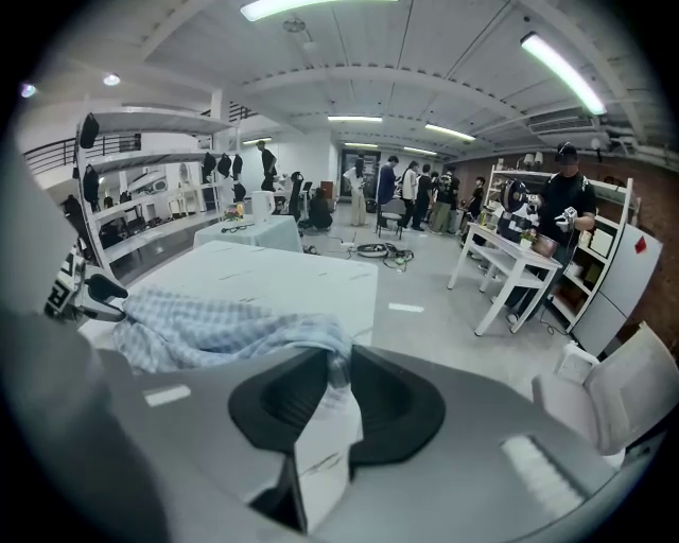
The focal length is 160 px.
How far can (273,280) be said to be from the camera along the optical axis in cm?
37.0

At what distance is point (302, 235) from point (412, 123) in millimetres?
4135

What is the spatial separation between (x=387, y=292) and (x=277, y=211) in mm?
2160

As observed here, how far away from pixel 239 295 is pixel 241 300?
0.067ft

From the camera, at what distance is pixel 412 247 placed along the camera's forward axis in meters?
2.73

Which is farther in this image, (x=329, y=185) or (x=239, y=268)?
(x=329, y=185)

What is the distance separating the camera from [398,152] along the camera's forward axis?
472.1 centimetres

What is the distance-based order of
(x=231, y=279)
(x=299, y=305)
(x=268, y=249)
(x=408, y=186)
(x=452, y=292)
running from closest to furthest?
(x=299, y=305)
(x=231, y=279)
(x=268, y=249)
(x=452, y=292)
(x=408, y=186)

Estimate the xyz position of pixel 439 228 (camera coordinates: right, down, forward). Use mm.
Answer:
(2544, -995, 3773)

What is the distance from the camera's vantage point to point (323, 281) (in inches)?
15.01

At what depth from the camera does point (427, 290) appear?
65.03 inches

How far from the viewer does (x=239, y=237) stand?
0.93 meters

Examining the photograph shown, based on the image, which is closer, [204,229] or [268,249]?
[268,249]

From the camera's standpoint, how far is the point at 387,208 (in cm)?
284.8

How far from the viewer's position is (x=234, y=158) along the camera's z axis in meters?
1.74

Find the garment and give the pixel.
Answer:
(211, 325)

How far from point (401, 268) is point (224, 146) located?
337.7cm

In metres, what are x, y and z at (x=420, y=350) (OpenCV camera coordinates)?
(0.558, 0.607, 1.005)
